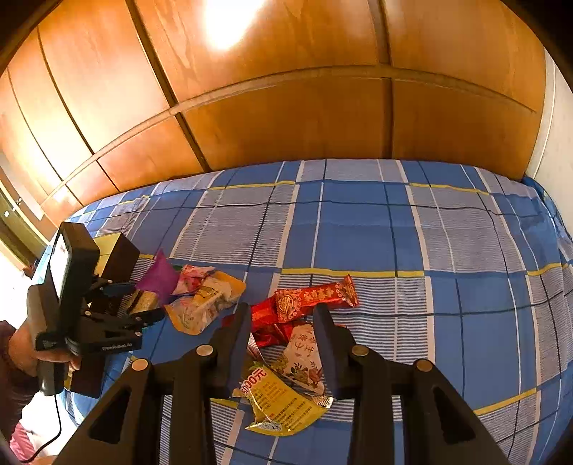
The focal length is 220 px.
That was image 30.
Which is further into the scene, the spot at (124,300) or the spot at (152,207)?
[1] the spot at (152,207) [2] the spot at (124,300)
[1] the spot at (152,207)
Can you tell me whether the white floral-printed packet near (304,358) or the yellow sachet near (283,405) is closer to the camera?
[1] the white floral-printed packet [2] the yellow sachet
[2] the yellow sachet
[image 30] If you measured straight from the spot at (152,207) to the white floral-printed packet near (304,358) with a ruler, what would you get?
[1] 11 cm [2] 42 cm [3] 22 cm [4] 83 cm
[2] 42 cm
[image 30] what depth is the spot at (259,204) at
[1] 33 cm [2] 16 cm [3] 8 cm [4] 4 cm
[1] 33 cm
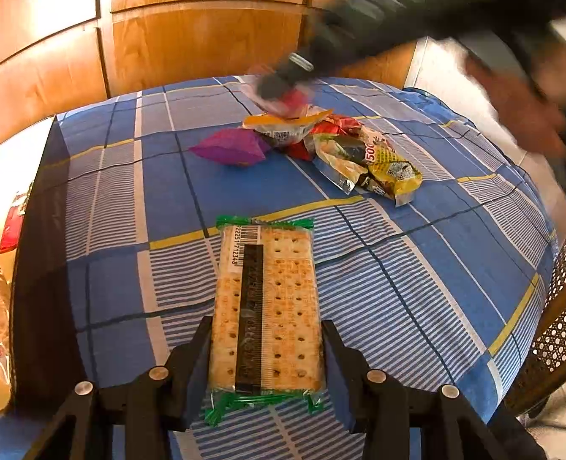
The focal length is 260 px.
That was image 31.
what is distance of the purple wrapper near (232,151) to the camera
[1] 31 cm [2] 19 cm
[2] 19 cm
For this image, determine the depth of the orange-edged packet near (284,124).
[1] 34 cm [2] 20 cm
[2] 20 cm
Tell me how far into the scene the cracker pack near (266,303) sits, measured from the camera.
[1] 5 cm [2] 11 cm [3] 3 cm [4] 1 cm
[2] 11 cm
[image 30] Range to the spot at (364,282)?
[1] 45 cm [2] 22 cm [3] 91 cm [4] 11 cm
[2] 22 cm
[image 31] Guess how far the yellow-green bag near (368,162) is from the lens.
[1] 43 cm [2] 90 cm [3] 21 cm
[3] 21 cm
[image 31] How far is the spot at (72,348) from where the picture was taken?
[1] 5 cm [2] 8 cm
[2] 8 cm
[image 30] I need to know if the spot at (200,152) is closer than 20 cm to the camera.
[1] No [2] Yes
[1] No
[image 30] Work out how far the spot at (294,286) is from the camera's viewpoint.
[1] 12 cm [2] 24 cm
[2] 24 cm
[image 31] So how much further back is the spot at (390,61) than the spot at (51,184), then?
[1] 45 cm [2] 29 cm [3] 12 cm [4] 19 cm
[1] 45 cm
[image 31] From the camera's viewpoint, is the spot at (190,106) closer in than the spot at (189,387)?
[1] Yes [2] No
[2] No
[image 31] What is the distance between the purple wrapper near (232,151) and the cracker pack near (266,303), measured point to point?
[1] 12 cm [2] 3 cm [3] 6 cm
[1] 12 cm
